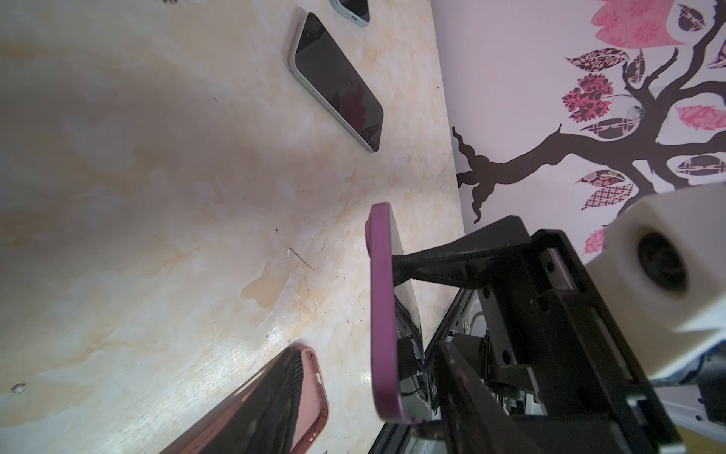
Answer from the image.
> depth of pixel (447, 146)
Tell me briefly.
Relative to the camera, pixel (447, 146) sits at a depth of 59.7 cm.
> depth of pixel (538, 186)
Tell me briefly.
Relative to the camera, pixel (538, 186) sits at a depth of 60.7 cm.
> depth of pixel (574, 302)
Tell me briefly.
Relative to the camera, pixel (574, 302) sits at a depth of 12.7 cm.
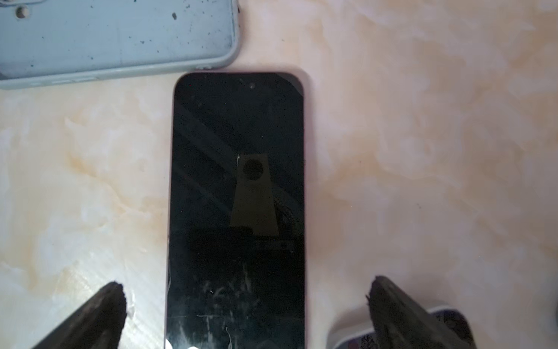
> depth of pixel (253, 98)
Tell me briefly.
Relative to the camera, pixel (253, 98) sits at a depth of 13.1 cm.
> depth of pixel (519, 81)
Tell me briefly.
Relative to the camera, pixel (519, 81) sits at a depth of 16.0 cm.
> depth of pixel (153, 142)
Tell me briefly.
Relative to the camera, pixel (153, 142) sits at a depth of 13.3 cm.
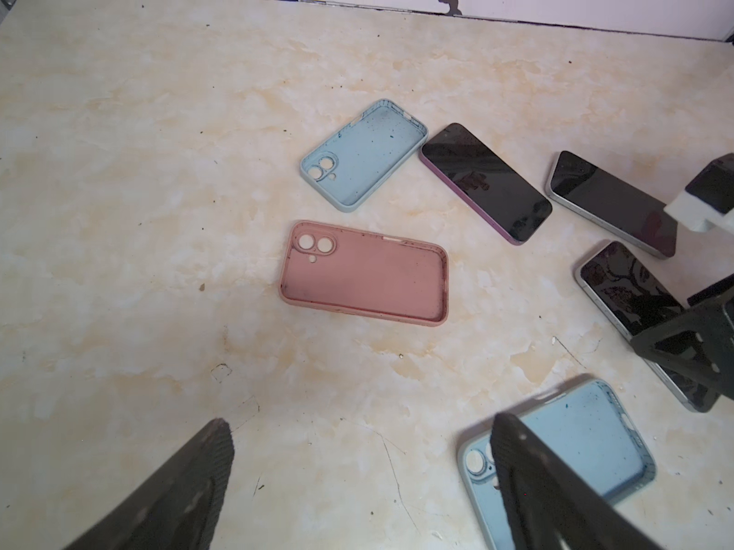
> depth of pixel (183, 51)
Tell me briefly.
Relative to the camera, pixel (183, 51) sits at a depth of 35.9 cm.
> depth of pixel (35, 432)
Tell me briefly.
Relative to the camera, pixel (35, 432) sits at a depth of 20.7 cm.
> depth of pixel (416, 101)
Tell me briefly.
Relative to the camera, pixel (416, 101) sits at a depth of 38.0 cm.
